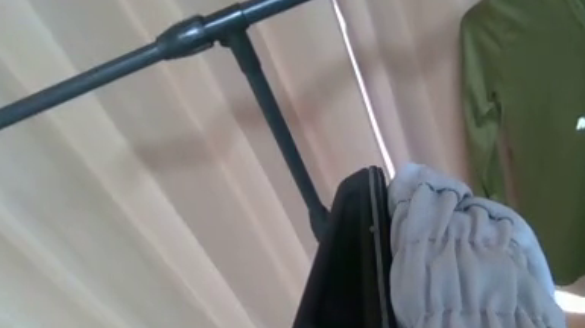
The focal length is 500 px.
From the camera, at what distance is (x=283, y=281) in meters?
1.139

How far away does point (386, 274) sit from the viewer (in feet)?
0.300

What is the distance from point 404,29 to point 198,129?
39.3 cm

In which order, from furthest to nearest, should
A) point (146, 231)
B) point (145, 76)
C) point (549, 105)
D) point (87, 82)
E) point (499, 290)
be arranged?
point (146, 231), point (145, 76), point (549, 105), point (87, 82), point (499, 290)

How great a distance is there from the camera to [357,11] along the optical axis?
763mm

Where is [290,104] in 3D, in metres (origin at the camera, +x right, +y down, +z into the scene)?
(-0.002, -0.106, 0.912)

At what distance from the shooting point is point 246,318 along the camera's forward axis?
1.113m

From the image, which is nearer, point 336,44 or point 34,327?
point 336,44

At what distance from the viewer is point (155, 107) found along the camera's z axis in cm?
84.9

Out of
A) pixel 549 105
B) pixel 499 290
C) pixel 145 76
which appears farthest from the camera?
pixel 145 76

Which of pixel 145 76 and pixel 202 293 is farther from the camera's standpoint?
pixel 202 293

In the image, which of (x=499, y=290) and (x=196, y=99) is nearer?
(x=499, y=290)

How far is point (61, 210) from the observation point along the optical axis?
928 mm

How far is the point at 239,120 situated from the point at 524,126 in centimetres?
45.3

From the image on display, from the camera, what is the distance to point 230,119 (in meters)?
0.839

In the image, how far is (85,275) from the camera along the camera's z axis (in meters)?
0.991

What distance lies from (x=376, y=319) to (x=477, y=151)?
0.807 meters

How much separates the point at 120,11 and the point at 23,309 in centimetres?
66.8

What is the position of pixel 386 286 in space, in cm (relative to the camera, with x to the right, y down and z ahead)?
(1.7, 2.2, 8.9)

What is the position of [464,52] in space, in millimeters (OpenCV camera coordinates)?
(256, -167, 739)

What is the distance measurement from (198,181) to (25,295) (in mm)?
443

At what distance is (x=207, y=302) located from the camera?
114.9 centimetres

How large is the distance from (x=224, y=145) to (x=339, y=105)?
21.5 centimetres
